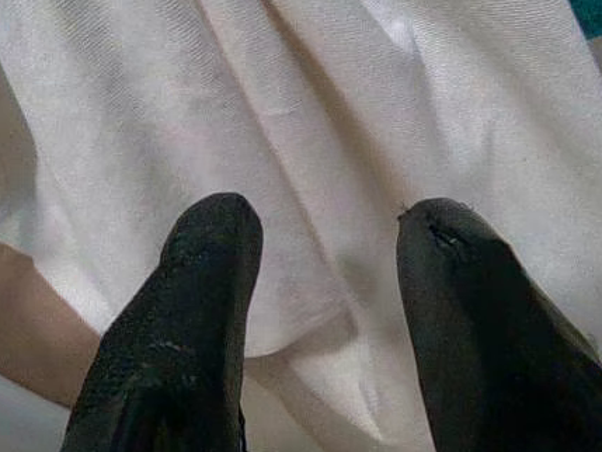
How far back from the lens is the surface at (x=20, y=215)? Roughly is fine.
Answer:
The depth is 23 centimeters.
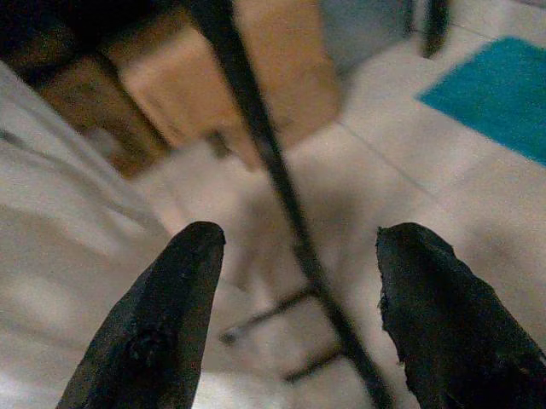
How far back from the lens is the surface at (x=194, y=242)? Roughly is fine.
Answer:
The depth is 8 centimeters.
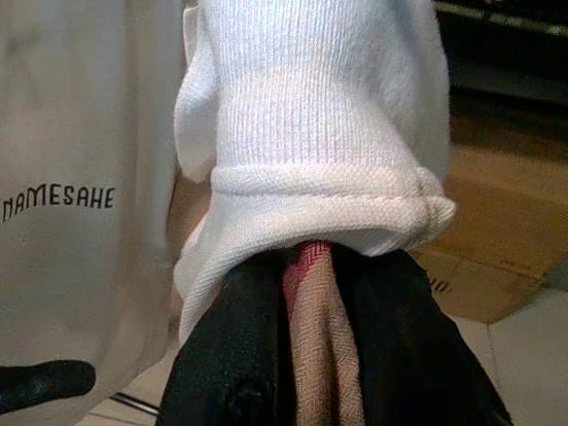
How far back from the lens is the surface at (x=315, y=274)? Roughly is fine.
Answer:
The depth is 7 centimeters.
